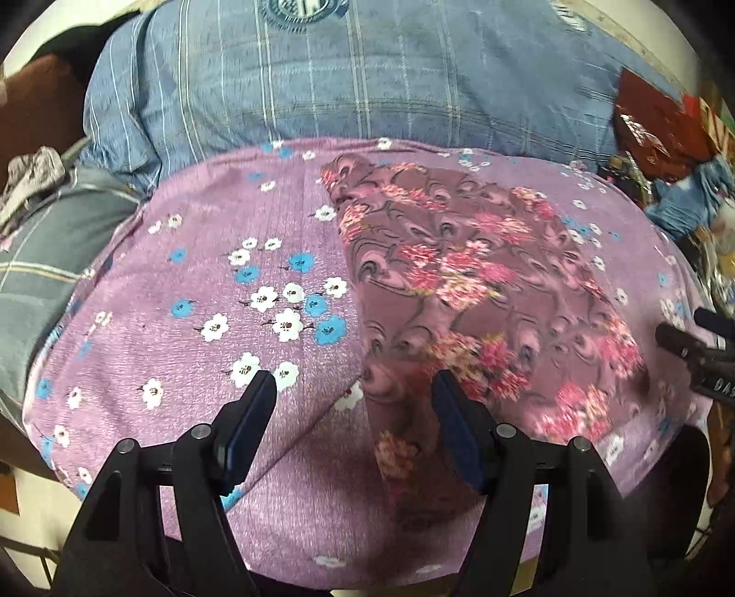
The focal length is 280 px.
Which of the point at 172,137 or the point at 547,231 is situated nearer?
the point at 547,231

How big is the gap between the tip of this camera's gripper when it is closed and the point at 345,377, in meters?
0.039

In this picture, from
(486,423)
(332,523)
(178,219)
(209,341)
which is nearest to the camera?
(486,423)

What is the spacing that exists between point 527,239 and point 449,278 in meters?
0.105

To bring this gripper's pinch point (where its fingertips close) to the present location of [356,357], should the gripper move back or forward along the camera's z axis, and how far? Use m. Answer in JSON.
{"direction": "forward", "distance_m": 0.046}

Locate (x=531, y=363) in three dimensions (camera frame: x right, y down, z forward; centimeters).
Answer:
(10.4, 3.5, 14.2)

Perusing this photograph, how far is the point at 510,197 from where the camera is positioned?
0.252 m

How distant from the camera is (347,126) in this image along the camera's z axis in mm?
393

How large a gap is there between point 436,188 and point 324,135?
0.827 ft

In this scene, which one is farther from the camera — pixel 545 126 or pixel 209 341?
pixel 545 126

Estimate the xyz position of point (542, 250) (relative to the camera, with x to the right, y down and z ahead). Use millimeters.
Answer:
(161, -46, 203)

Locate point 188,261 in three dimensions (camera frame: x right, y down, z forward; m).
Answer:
(-0.178, -0.045, 0.256)

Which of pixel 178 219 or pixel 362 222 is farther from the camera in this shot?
pixel 178 219

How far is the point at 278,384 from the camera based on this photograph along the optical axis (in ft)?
0.537

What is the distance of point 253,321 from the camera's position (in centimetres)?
19.4

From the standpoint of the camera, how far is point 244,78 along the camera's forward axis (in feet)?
1.078

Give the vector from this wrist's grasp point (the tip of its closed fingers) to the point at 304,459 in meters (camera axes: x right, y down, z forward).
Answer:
(-0.029, 0.052, 0.008)

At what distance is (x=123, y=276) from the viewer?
0.252 meters

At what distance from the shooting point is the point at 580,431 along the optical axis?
4.77 inches

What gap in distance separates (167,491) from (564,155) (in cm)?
74.4

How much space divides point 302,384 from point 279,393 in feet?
0.049

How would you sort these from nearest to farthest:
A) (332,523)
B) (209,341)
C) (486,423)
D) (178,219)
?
(486,423) → (332,523) → (209,341) → (178,219)

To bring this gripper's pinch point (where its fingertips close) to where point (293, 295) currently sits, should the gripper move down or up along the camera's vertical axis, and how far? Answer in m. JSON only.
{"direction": "up", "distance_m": 0.041}

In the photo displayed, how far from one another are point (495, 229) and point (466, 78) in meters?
0.347

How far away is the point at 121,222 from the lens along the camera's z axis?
1.107 feet

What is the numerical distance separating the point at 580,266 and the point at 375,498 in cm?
24.6

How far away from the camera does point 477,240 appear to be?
202mm
